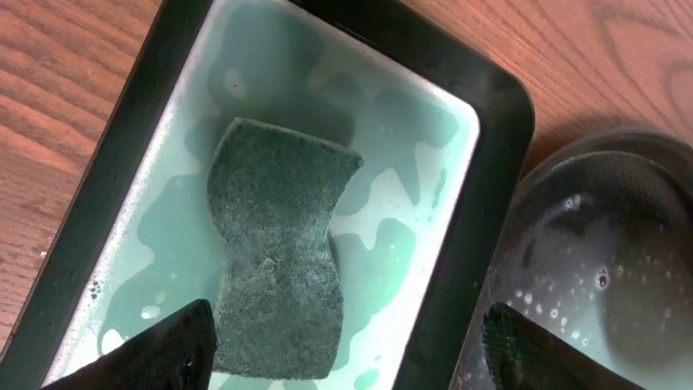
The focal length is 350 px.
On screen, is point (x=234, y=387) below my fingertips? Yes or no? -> Yes.
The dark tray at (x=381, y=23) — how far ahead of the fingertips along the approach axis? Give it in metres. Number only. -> 0.134
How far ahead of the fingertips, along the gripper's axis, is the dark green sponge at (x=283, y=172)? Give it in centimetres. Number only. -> 7.4
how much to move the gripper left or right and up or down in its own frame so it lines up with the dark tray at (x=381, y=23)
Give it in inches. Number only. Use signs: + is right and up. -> (0.7, 2.9)
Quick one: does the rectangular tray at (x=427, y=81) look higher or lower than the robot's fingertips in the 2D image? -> Higher.
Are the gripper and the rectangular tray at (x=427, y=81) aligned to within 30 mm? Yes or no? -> No.
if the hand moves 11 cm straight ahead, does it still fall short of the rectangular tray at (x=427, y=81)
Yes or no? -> Yes.
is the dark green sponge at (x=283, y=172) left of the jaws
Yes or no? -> Yes.
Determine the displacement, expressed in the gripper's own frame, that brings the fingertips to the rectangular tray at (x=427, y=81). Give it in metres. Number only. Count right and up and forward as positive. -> (0.047, 0.041, 0.151)
